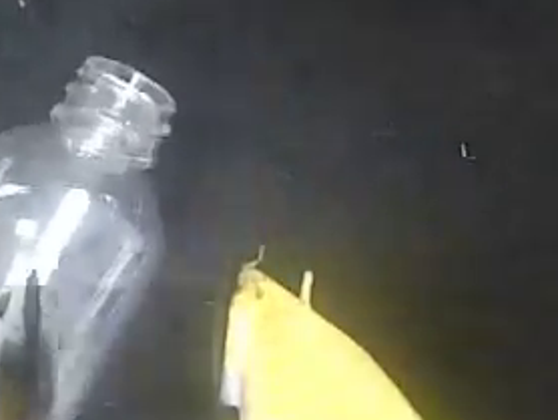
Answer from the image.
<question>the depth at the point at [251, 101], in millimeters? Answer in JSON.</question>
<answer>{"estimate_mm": 195}</answer>
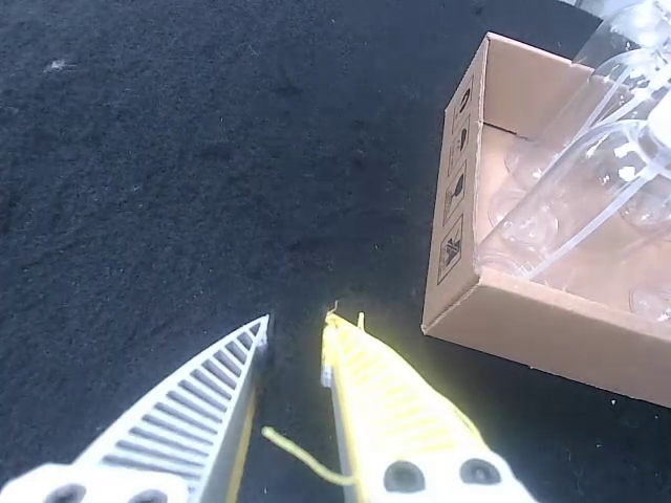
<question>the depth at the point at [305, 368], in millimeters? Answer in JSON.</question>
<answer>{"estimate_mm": 188}</answer>
